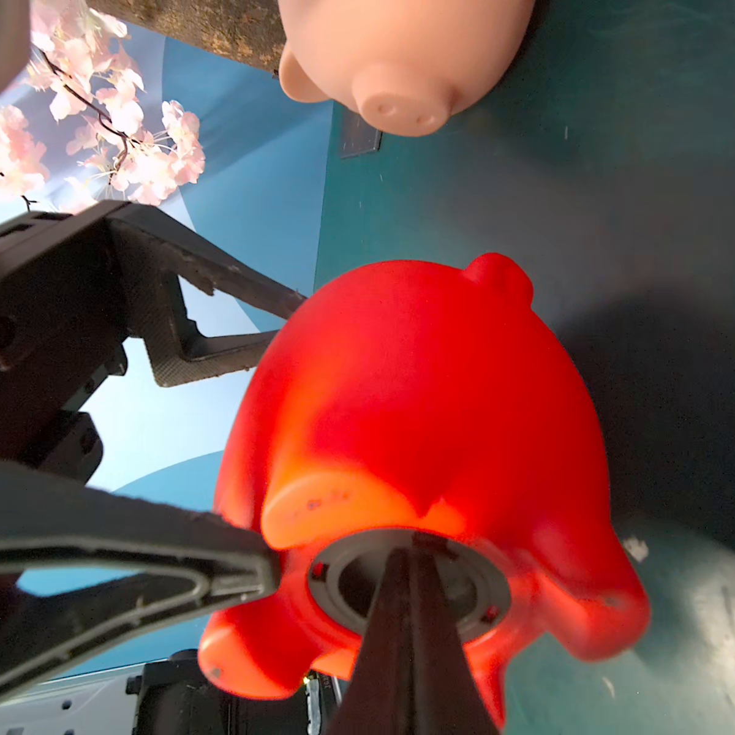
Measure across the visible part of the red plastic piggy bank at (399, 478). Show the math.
Real span ≈ 8.7 cm
Opposite edges: (224, 460), (608, 501)
Span in pixels = sqrt((608 - 224)^2 + (501 - 460)^2) = 386 px
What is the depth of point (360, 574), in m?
0.09
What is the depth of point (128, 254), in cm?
14.9
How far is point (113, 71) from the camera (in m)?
0.45
